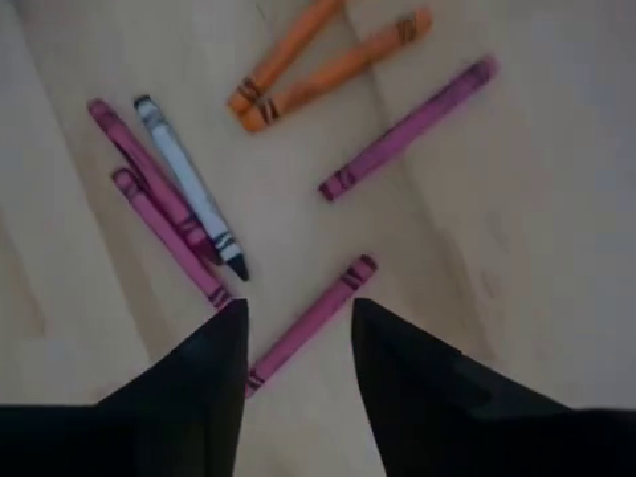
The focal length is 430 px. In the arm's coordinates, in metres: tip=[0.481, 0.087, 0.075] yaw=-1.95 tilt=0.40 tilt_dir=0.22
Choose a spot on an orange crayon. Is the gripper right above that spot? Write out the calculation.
Orange crayon: at (407, 31)
Going straight down, the gripper lands at: (325, 279)
Gap right in the picture ~ 0.032 m
Gap up in the picture ~ 0.097 m
Picture right, in the arm's axes = (cos(yaw), sin(yaw)) = (cos(-1.95), sin(-1.95)) = (-0.370, -0.929)
Picture up, in the arm's axes = (-sin(yaw), cos(yaw)) = (0.929, -0.370)
Move = gap right * picture right + gap up * picture up = 0.032 * (-0.370, -0.929) + 0.097 * (0.929, -0.370) = (0.078, -0.066) m
Target = tip + move = (0.481, 0.087) + (0.078, -0.066) = (0.559, 0.021) m
Length of the move = sqrt(0.078**2 + (-0.066)**2) = 0.102 m
Lined up (within 0.02 m)? 0.102 >= 0.02, so no
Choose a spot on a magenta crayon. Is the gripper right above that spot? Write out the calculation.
Magenta crayon: at (481, 72)
Going straight down, the gripper lands at: (325, 279)
Gap right in the picture ~ 0.058 m
Gap up in the picture ~ 0.080 m
Picture right, in the arm's axes = (cos(yaw), sin(yaw)) = (cos(-1.95), sin(-1.95)) = (-0.370, -0.929)
Picture up, in the arm's axes = (-sin(yaw), cos(yaw)) = (0.929, -0.370)
Move = gap right * picture right + gap up * picture up = 0.058 * (-0.370, -0.929) + 0.080 * (0.929, -0.370) = (0.053, -0.083) m
Target = tip + move = (0.481, 0.087) + (0.053, -0.083) = (0.534, 0.004) m
Length of the move = sqrt(0.053**2 + (-0.083)**2) = 0.098 m
Lined up (within 0.02 m)? 0.098 >= 0.02, so no
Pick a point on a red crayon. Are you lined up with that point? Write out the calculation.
Red crayon: at (151, 178)
Going straight down, the gripper lands at: (325, 279)
Gap right in the picture ~ -0.075 m
Gap up in the picture ~ 0.043 m
Picture right, in the arm's axes = (cos(yaw), sin(yaw)) = (cos(-1.95), sin(-1.95)) = (-0.370, -0.929)
Picture up, in the arm's axes = (-sin(yaw), cos(yaw)) = (0.929, -0.370)
Move = gap right * picture right + gap up * picture up = -0.075 * (-0.370, -0.929) + 0.043 * (0.929, -0.370) = (0.068, 0.054) m
Target = tip + move = (0.481, 0.087) + (0.068, 0.054) = (0.549, 0.141) m
Length of the move = sqrt(0.068**2 + 0.054**2) = 0.087 m
Lined up (within 0.02 m)? 0.087 >= 0.02, so no
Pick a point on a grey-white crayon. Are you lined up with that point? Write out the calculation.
Grey-white crayon: at (157, 125)
Going straight down, the gripper lands at: (325, 279)
Gap right in the picture ~ -0.072 m
Gap up in the picture ~ 0.066 m
Picture right, in the arm's axes = (cos(yaw), sin(yaw)) = (cos(-1.95), sin(-1.95)) = (-0.370, -0.929)
Picture up, in the arm's axes = (-sin(yaw), cos(yaw)) = (0.929, -0.370)
Move = gap right * picture right + gap up * picture up = -0.072 * (-0.370, -0.929) + 0.066 * (0.929, -0.370) = (0.088, 0.042) m
Target = tip + move = (0.481, 0.087) + (0.088, 0.042) = (0.569, 0.129) m
Length of the move = sqrt(0.088**2 + 0.042**2) = 0.098 m
Lined up (within 0.02 m)? 0.098 >= 0.02, so no
